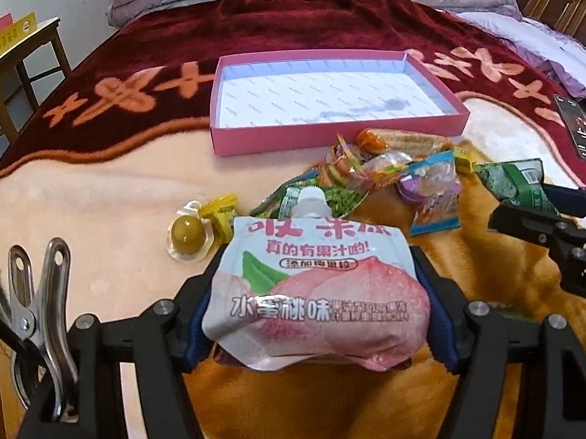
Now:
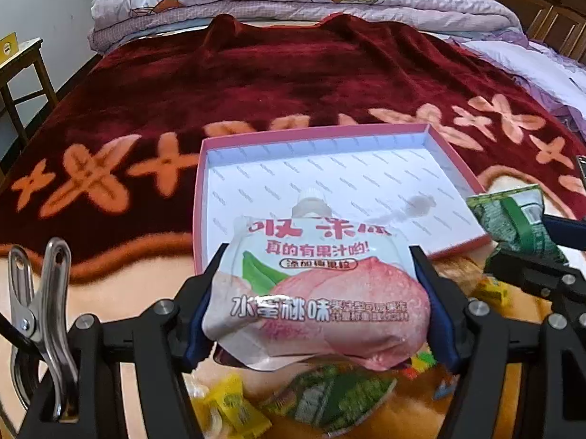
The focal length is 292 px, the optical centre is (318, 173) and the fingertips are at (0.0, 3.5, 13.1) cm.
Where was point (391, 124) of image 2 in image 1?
[375, 52]
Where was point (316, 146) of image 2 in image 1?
[311, 66]
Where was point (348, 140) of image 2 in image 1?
[338, 62]
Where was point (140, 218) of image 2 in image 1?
[165, 112]
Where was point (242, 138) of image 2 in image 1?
[251, 56]
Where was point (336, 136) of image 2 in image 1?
[328, 58]
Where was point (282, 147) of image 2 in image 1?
[284, 66]
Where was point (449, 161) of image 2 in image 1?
[425, 79]
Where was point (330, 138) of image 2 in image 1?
[323, 59]
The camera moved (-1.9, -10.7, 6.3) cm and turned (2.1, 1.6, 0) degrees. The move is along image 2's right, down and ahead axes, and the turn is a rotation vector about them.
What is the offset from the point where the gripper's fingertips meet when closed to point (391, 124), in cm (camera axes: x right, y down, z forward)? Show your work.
Match in image 1: (375, 52)
Lens distortion: too large to triangulate
Estimated depth ≈ 34.8 cm
Right of the camera ≈ 8.9 cm
Down from the camera ≈ -6.1 cm
Offset = (right, down, depth) - fingertips = (8.9, -6.1, 34.8) - (0.0, 3.5, 13.1) = (8.9, -9.6, 21.7) cm
Would closing now pinch that exact spot? no
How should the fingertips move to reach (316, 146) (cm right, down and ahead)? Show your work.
Match in image 1: (311, 66)
Lens distortion: too large to triangulate
Estimated depth ≈ 33.5 cm
Right of the camera = (x - centre x) × depth / focal length = (316 - 318) × 33.5 / 292 = -0.2 cm
Down from the camera = (y - centre y) × depth / focal length = (146 - 173) × 33.5 / 292 = -3.1 cm
Offset = (right, down, depth) - fingertips = (-0.2, -3.1, 33.5) - (0.0, 3.5, 13.1) = (-0.2, -6.6, 20.4) cm
Would closing now pinch that exact spot? no
